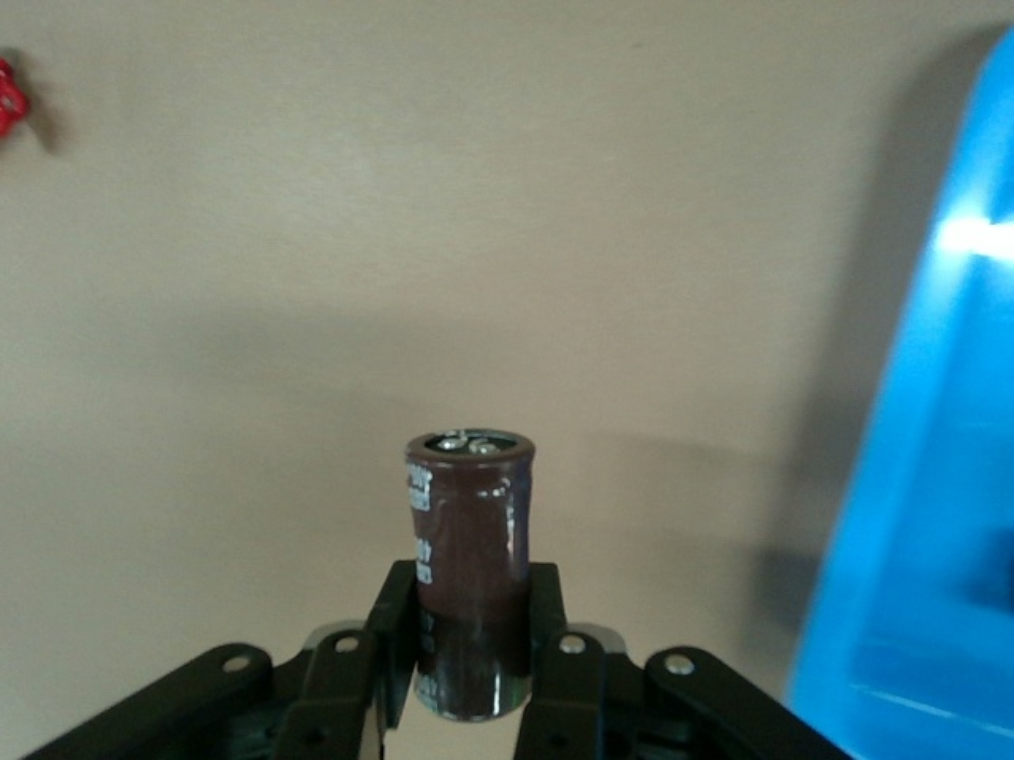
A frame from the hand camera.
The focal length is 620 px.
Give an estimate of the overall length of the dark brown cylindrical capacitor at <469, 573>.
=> 2.5 in
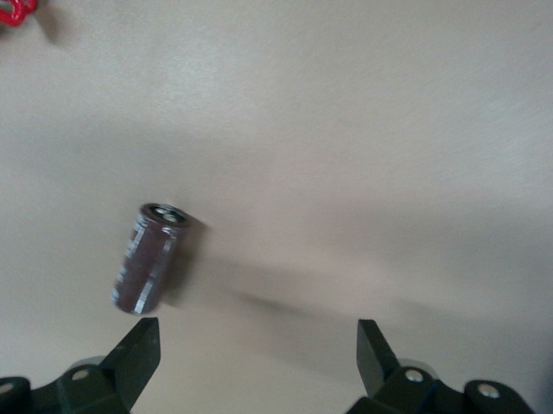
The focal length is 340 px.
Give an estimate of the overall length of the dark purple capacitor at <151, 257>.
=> 2.6 in
